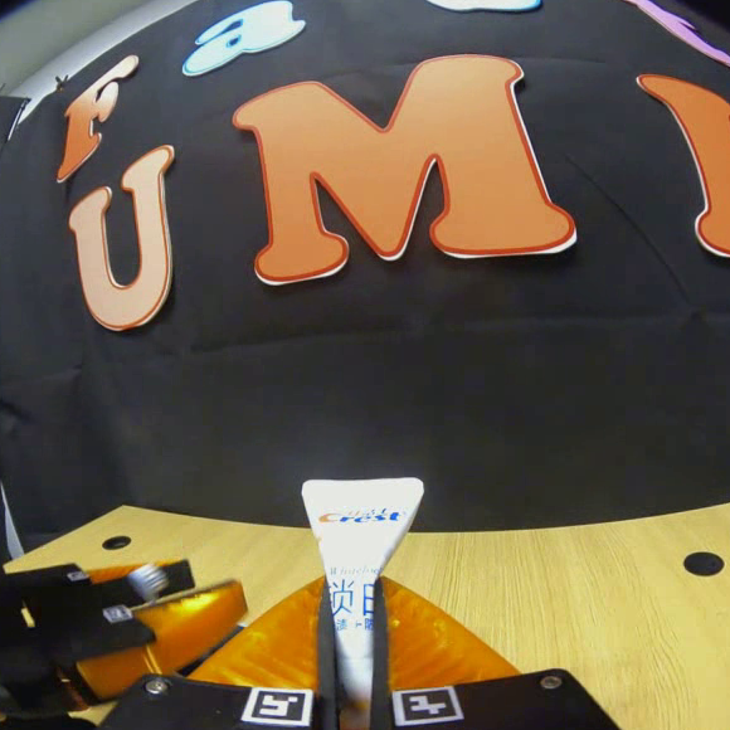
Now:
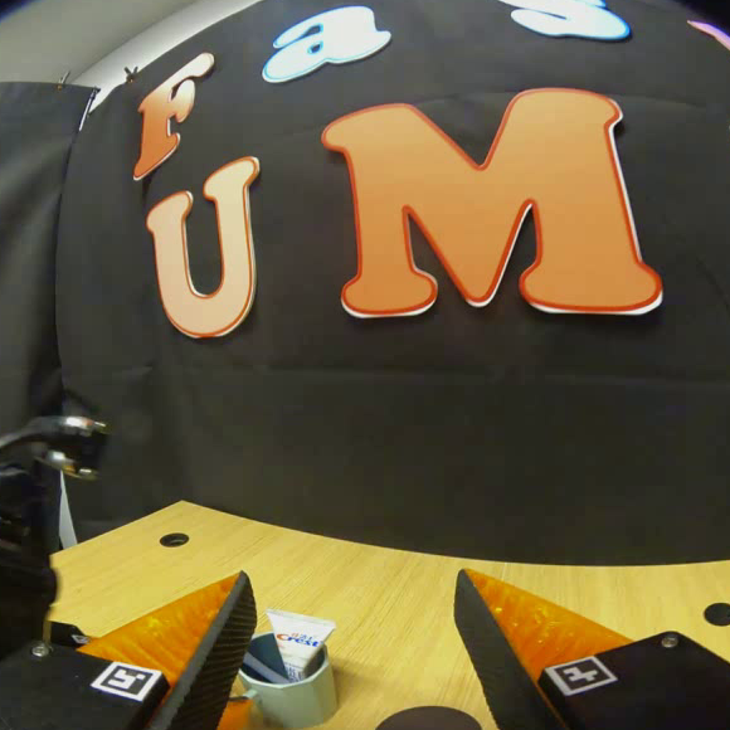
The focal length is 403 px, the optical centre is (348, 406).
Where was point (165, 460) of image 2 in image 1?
[102, 464]
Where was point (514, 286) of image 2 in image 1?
[424, 237]
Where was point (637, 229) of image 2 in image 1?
[543, 172]
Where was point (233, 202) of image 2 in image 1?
[149, 190]
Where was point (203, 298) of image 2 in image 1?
[123, 289]
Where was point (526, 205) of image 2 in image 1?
[431, 160]
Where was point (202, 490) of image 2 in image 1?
[140, 492]
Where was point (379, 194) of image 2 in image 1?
[287, 164]
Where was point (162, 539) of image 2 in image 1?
[105, 543]
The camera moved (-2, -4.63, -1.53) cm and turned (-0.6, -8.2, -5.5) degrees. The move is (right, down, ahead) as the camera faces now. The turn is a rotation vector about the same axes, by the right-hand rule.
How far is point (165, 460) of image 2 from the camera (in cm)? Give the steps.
In image 1: (102, 464)
Lens distortion: too large to triangulate
Depth by eye ~ 75.0 cm
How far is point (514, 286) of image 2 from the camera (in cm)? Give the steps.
In image 1: (424, 237)
Lens distortion: too large to triangulate
Depth by eye ~ 36.1 cm
